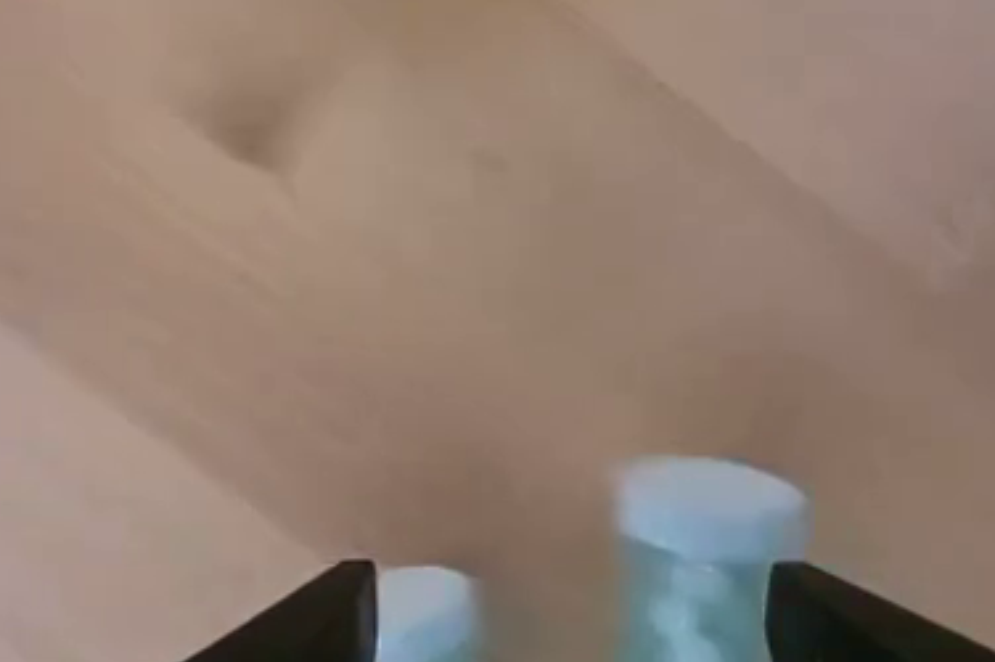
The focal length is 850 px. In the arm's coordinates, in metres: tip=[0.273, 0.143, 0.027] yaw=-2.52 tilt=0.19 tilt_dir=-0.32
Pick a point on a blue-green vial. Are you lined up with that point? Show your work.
Blue-green vial: pixel (710, 517)
Spot straight below the gripper: (588, 506)
Gap right in the image ≈ 0.019 m
Gap up in the image ≈ 0.001 m
Image right, in the arm's axes = (cos(yaw), sin(yaw)) = (cos(-2.52), sin(-2.52)) = (-0.813, -0.582)
Image up, in the arm's axes = (-sin(yaw), cos(yaw)) = (0.582, -0.813)
Move = gap right × image right + gap up × image up = 0.019 × (-0.813, -0.582) + 0.001 × (0.582, -0.813) = (-0.015, -0.012) m
Goal = tip + move = (0.273, 0.143) + (-0.015, -0.012) = (0.258, 0.131) m
Length of the move = √((-0.015)² + (-0.012)²) = 0.019 m
Lined up (within 0.02 m)? 0.019 < 0.02, so yes
